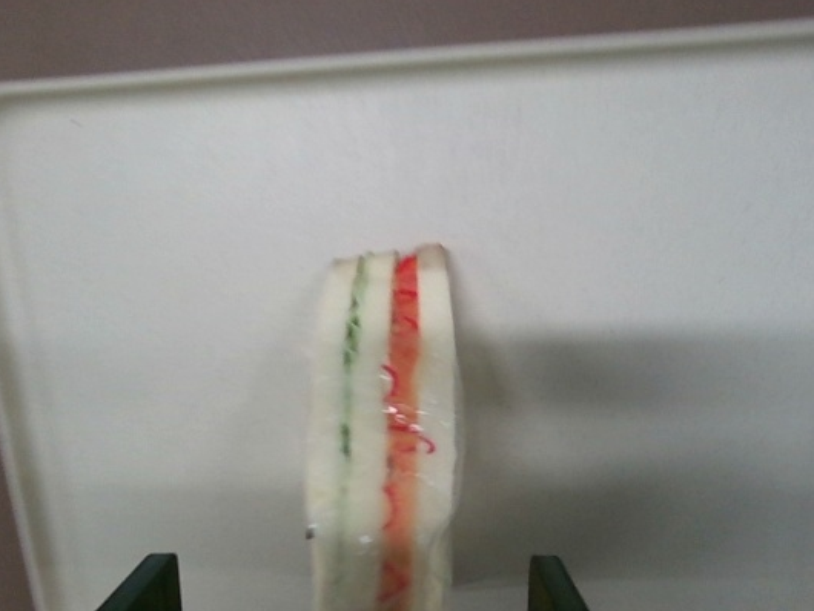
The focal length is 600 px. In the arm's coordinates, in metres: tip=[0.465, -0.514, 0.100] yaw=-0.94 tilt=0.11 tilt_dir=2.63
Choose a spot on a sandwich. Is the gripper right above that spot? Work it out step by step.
Sandwich: at (380, 459)
Spot straight below the gripper: (366, 542)
Gap right in the image: about 0.002 m
Gap up in the image: about 0.020 m
Image right, in the arm's axes = (cos(yaw), sin(yaw)) = (cos(-0.94), sin(-0.94)) = (0.590, -0.808)
Image up, in the arm's axes = (-sin(yaw), cos(yaw)) = (0.808, 0.590)
Move = gap right * image right + gap up * image up = 0.002 * (0.590, -0.808) + 0.020 * (0.808, 0.590) = (0.017, 0.010) m
Target = tip + move = (0.465, -0.514) + (0.017, 0.010) = (0.482, -0.504) m
Length of the move = sqrt(0.017^2 + 0.010^2) = 0.01972 m
Lined up (within 0.02 m)? 0.01972 < 0.02, so yes
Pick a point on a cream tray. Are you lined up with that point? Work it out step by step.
Cream tray: at (645, 227)
Spot straight below the gripper: (366, 542)
Gap right in the image: about 0.097 m
Gap up in the image: about 0.092 m
Image right, in the arm's axes = (cos(yaw), sin(yaw)) = (cos(-0.94), sin(-0.94)) = (0.590, -0.808)
Image up, in the arm's axes = (-sin(yaw), cos(yaw)) = (0.808, 0.590)
Move = gap right * image right + gap up * image up = 0.097 * (0.590, -0.808) + 0.092 * (0.808, 0.590) = (0.132, -0.024) m
Target = tip + move = (0.465, -0.514) + (0.132, -0.024) = (0.597, -0.538) m
Length of the move = sqrt(0.132^2 + (-0.024)^2) = 0.134 m
Lined up (within 0.02 m)? 0.134 >= 0.02, so no
